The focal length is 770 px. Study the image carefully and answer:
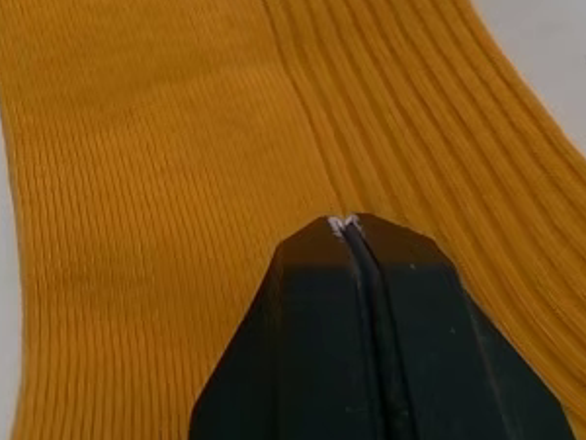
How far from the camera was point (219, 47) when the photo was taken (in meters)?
0.119

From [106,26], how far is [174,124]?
0.022 m

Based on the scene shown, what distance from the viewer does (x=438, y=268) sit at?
2.97 inches

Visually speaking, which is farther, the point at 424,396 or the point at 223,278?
the point at 223,278

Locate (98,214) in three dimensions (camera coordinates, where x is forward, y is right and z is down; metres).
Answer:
(0.103, -0.026, -0.001)

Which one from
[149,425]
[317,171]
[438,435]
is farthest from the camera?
[317,171]

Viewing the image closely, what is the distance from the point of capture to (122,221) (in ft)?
0.335

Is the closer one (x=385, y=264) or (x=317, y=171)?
(x=385, y=264)

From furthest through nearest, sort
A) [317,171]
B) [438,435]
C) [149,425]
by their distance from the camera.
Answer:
1. [317,171]
2. [149,425]
3. [438,435]

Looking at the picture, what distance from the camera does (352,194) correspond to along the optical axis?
4.22 inches

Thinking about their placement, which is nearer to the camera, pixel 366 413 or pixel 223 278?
pixel 366 413

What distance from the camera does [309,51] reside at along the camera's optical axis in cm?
12.0

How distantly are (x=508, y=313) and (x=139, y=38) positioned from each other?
0.225 feet

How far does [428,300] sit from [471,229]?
35mm

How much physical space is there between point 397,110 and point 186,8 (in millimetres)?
38

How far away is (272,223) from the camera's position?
0.342 ft

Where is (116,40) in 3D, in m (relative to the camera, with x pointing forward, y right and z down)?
(0.118, -0.028, -0.028)

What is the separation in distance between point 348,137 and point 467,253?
0.025 meters

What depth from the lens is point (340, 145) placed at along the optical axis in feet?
0.366

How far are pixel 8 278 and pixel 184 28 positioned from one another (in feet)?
0.155

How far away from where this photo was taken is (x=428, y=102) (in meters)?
0.114

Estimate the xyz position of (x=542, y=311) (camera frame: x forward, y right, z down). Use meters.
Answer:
(0.096, 0.031, 0.011)

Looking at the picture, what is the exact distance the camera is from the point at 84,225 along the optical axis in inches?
3.99
